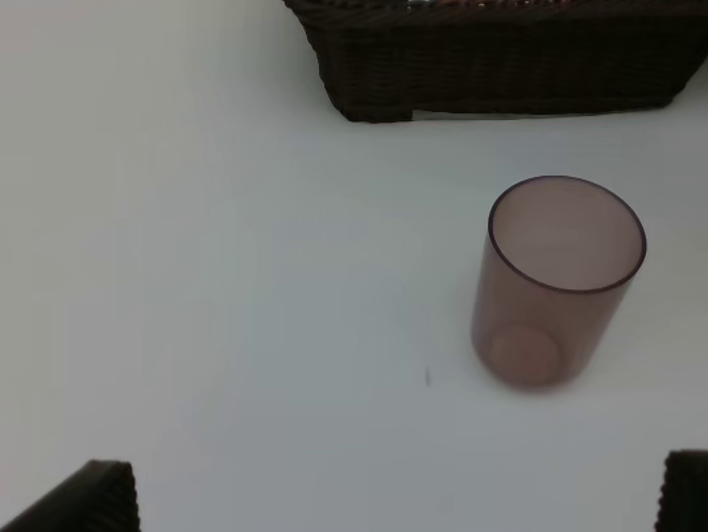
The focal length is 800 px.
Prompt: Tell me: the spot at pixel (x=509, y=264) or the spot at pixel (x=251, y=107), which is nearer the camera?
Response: The spot at pixel (x=509, y=264).

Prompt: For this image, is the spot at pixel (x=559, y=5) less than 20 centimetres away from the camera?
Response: No.

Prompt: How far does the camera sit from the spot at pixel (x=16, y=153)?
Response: 50.4 centimetres.

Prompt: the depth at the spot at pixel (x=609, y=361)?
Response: 41.9 centimetres.

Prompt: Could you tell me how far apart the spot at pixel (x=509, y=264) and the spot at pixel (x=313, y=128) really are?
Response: 23.0 centimetres.

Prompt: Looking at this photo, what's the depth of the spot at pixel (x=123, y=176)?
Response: 49.6 centimetres.

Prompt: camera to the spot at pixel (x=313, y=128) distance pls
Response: 52.9 centimetres.

